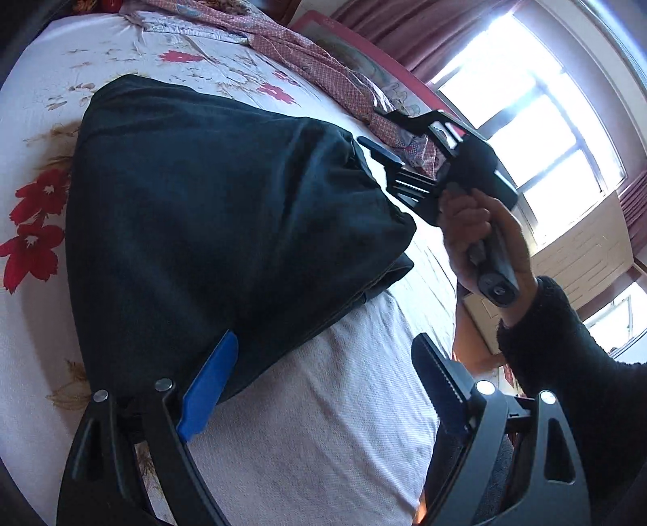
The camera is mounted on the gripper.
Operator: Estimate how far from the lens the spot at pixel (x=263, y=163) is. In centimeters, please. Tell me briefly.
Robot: The camera sees the spot at pixel (x=263, y=163) at a depth of 16.9cm.
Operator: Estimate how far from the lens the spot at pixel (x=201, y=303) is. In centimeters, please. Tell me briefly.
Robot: The camera sees the spot at pixel (x=201, y=303) at a depth of 9.7cm.
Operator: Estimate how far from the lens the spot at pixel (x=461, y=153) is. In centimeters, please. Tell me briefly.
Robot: The camera sees the spot at pixel (x=461, y=153) at a depth of 19.7cm.
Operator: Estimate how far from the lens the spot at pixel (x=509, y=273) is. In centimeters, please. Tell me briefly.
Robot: The camera sees the spot at pixel (x=509, y=273) at a depth of 15.6cm.
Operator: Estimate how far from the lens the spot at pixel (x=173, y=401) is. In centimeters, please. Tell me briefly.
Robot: The camera sees the spot at pixel (x=173, y=401) at a depth of 6.5cm.
